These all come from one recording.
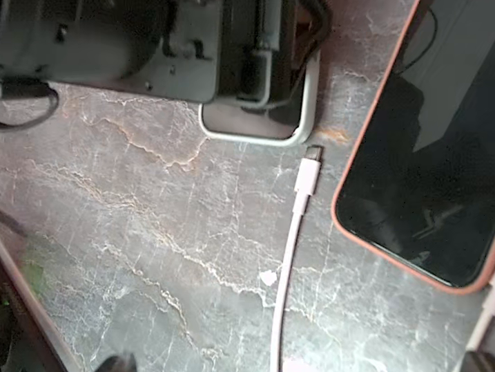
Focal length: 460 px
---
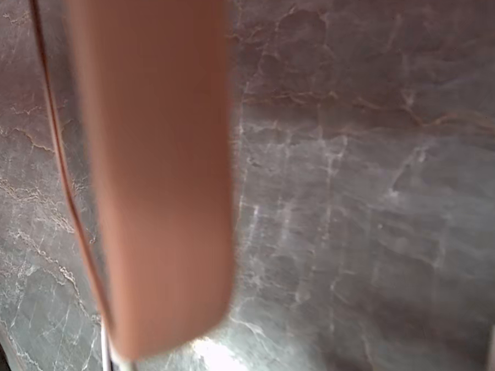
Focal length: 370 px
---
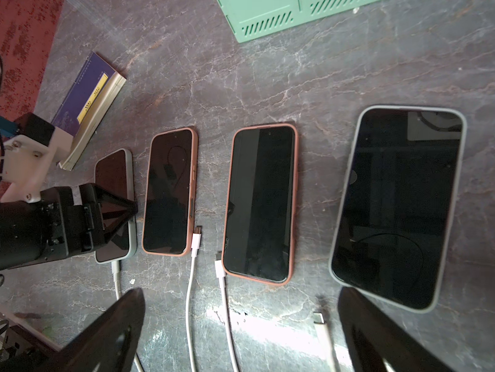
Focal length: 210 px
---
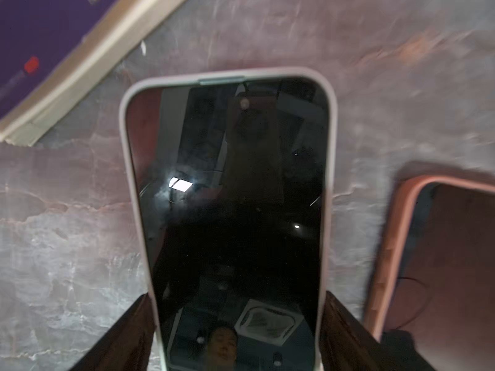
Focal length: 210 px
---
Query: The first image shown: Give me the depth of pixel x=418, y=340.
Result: 19.9 cm
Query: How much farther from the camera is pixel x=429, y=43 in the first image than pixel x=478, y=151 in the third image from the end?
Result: 7.0 cm
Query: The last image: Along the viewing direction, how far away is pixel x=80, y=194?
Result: 11.3 cm
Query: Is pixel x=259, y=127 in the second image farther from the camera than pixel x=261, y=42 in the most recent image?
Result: Yes
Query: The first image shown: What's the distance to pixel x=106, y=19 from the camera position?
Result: 14.6 cm
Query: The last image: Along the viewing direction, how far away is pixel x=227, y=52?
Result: 11.1 cm
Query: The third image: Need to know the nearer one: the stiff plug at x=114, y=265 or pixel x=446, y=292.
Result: Pixel x=446, y=292
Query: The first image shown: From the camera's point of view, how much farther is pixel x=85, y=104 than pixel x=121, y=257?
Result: 5.8 cm
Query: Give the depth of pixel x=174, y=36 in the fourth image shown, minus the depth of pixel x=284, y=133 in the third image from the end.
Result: -5.5 cm
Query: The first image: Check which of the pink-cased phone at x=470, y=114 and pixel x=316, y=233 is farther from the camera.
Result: Pixel x=316, y=233
